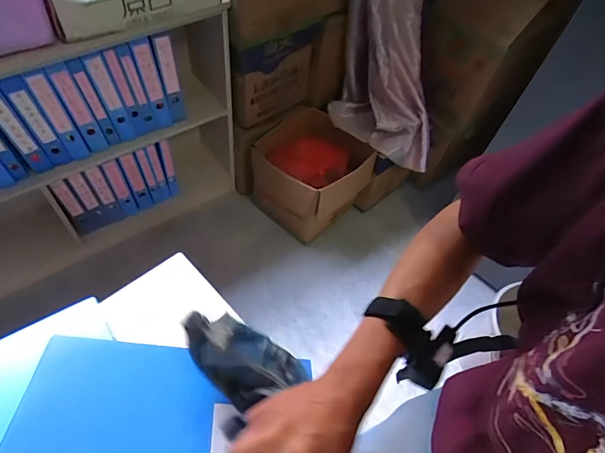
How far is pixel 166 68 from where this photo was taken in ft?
3.956

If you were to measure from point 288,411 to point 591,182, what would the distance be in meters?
0.300

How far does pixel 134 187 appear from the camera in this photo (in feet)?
4.713

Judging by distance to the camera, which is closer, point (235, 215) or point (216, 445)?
point (216, 445)

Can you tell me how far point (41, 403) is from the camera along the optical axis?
0.380m

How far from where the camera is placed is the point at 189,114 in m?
1.366

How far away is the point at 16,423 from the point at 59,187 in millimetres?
1060

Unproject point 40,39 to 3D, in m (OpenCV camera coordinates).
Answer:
(-0.635, -0.449, 0.926)

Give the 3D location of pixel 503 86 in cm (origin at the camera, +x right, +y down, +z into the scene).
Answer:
(72.1, -50.1, 151.7)

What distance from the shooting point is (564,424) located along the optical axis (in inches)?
11.61

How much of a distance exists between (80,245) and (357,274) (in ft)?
3.599

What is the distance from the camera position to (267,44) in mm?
1263

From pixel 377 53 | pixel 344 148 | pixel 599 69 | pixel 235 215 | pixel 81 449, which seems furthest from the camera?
pixel 235 215

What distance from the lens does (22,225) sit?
127.0cm

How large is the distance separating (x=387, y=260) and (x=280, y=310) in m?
0.495

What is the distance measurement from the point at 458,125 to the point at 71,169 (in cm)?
142.0

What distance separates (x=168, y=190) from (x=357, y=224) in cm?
83.7

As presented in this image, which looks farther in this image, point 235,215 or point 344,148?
point 235,215

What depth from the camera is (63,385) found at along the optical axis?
399 mm

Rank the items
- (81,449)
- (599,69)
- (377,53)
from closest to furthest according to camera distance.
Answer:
(81,449)
(599,69)
(377,53)

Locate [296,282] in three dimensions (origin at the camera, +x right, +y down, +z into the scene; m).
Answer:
(-0.028, 0.223, 1.504)

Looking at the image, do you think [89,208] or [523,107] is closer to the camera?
[523,107]

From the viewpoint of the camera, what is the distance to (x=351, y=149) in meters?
1.536
